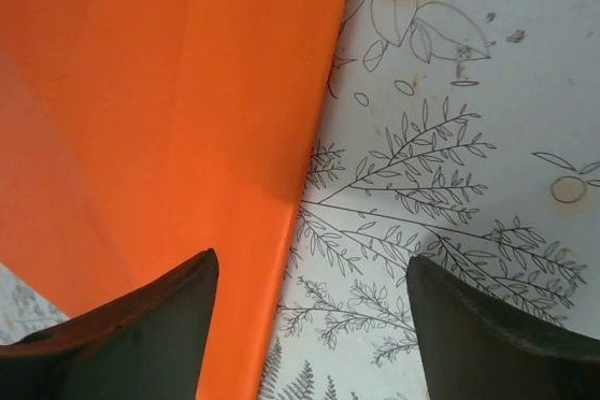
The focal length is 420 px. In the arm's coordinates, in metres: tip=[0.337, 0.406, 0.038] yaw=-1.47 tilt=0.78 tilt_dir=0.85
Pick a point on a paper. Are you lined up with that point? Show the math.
Paper: pixel (152, 103)
Where the gripper would land if lowered vertically: (342, 243)
Gap right in the picture ≈ -0.105 m
Gap up in the picture ≈ 0.049 m
Picture right, in the arm's axes = (cos(yaw), sin(yaw)) = (cos(-1.47), sin(-1.47)) = (0.101, -0.995)
Picture up, in the arm's axes = (-sin(yaw), cos(yaw)) = (0.995, 0.101)
Move = gap right * picture right + gap up * picture up = -0.105 * (0.101, -0.995) + 0.049 * (0.995, 0.101) = (0.038, 0.109) m
Target = tip + move = (0.337, 0.406) + (0.038, 0.109) = (0.375, 0.515) m
Distance to move = sqrt(0.038^2 + 0.109^2) = 0.115 m
Lined up (within 0.02 m)? 0.115 >= 0.02, so no
